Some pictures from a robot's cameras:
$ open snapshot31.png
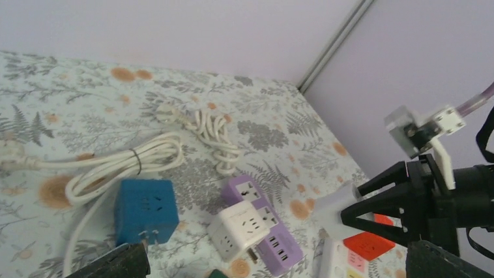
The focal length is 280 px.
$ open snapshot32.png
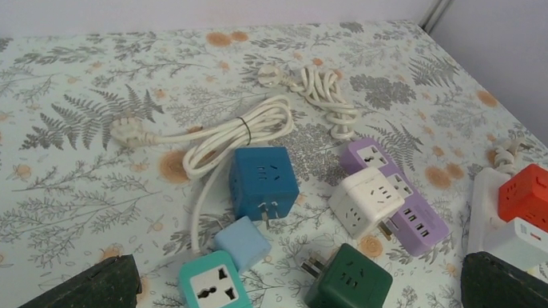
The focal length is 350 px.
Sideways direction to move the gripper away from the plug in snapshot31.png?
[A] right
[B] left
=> A
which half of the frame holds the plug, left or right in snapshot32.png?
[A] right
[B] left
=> A
